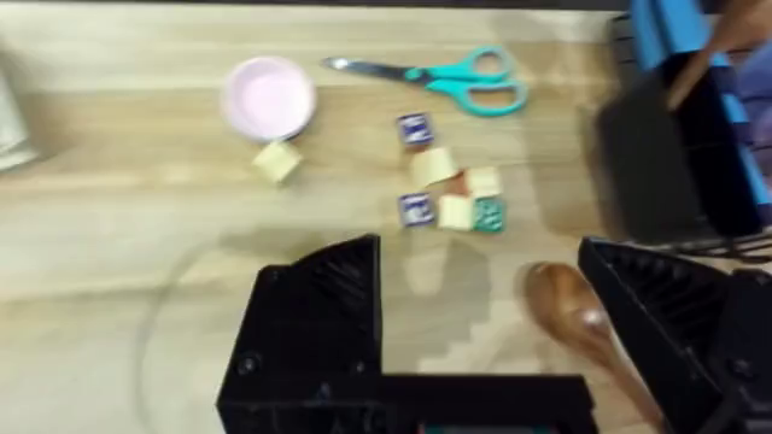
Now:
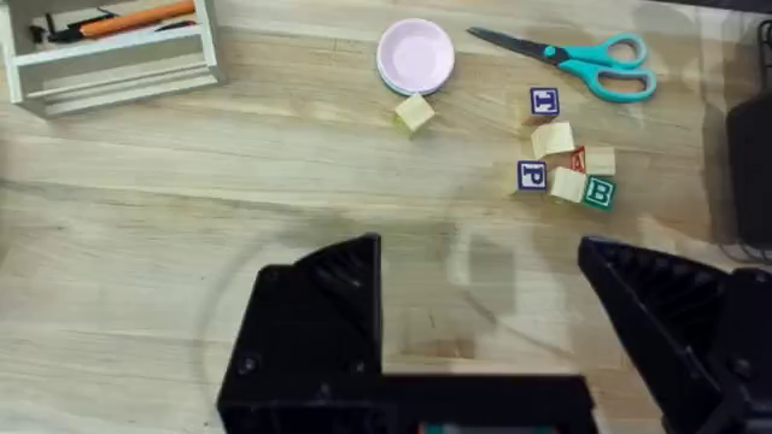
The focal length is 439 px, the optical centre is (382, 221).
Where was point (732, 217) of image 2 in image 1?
[619, 215]
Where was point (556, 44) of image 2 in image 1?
[419, 65]
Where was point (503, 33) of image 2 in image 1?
[362, 60]
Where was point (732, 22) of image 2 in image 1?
[583, 22]
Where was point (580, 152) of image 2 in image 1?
[463, 175]
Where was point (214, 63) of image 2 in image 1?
[21, 139]
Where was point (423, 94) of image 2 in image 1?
[287, 138]
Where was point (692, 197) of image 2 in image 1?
[580, 201]
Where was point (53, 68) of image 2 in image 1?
out of view
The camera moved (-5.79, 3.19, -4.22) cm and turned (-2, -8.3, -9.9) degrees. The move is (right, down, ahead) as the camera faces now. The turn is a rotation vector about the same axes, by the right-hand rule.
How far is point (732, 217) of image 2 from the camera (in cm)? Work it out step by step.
Same point in image 1: (619, 215)
Lens distortion: small
With the camera's turn undone = (619, 215) rotated by (2, 8.3, 9.9) degrees = (707, 249)
Disparity in y = 249 - 217 = 32 px
Pixels from centre = 249 - 221 = 28 px
Depth = (focal length × move down - pixels from centre × move ahead) / disparity = (439 × 3.19 - 28 × (-4.22)) / 32 = (1400.41 - (-118.16)) / 32 = 1518.57 / 32 = 47.5 cm
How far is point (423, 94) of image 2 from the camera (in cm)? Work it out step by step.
Same point in image 1: (287, 138)
Lens distortion: small
With the camera's turn undone = (287, 138) rotated by (2, 8.3, 9.9) degrees = (368, 114)
Disparity in x = 368 - 423 = -55 px
Pixels from centre = 368 - 382 = -14 px
Depth = (focal length × move right - pixels from centre × move ahead) / disparity = (439 × (-5.79) - (-14) × (-4.22)) / (-55) = (-2541.81 - 59.08) / (-55) = -2600.89 / (-55) = 47.3 cm
